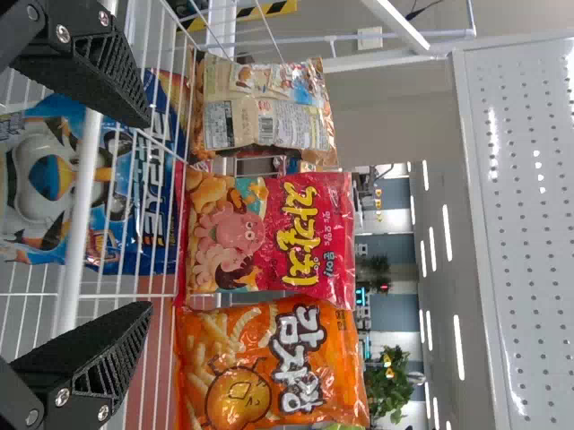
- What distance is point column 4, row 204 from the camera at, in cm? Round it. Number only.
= 42
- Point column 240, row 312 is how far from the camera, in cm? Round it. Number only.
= 40
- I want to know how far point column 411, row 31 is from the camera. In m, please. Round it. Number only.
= 0.46
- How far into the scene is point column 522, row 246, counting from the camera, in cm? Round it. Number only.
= 42
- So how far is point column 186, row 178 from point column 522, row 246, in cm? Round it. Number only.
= 41
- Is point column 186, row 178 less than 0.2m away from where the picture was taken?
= No.
